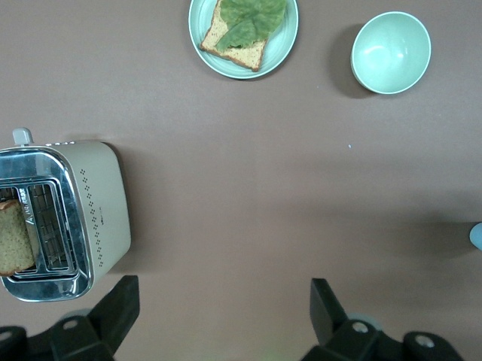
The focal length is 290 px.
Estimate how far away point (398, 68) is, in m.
0.536
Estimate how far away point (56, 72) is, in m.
0.568
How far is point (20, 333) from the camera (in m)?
0.104
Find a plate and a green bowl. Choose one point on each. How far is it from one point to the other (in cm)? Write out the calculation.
Plate: at (282, 35), depth ≈ 53.6 cm
Green bowl: at (390, 52), depth ≈ 53.5 cm
Offset in the image plane ≈ 20.3 cm
Depth offset = 53.6 − 53.5 = 0.1 cm
Straight-line distance = √(offset in the image plane² + depth offset²) = √(20.3² + 0.1²) = 20.3 cm
